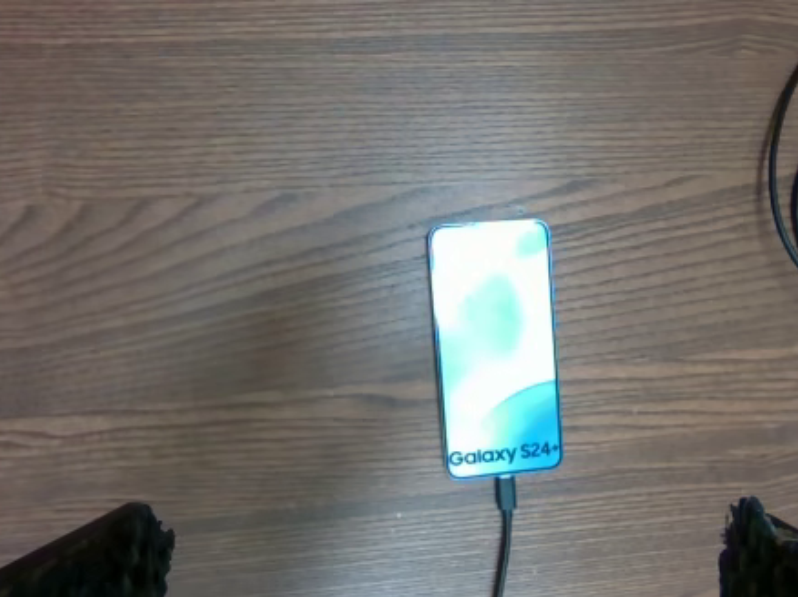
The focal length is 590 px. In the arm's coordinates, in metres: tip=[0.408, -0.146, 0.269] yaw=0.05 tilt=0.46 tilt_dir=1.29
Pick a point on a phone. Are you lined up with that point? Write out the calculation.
Phone: pixel (492, 293)
Going straight down, the gripper lands at: (377, 372)
Offset right in the picture ≈ 0.070 m
Offset up in the picture ≈ 0.050 m
Picture right, in the arm's axes = (cos(yaw), sin(yaw)) = (cos(0.05), sin(0.05)) = (0.999, 0.050)
Picture up, in the arm's axes = (-sin(yaw), cos(yaw)) = (-0.050, 0.999)
Move = offset right × picture right + offset up × picture up = 0.070 × (0.999, 0.050) + 0.050 × (-0.050, 0.999) = (0.067, 0.053) m
Goal = tip + move = (0.408, -0.146) + (0.067, 0.053) = (0.475, -0.093) m
Distance to move = √(0.067² + 0.053²) = 0.085 m
Lined up (within 0.02 m)? 0.085 ≥ 0.02, so no
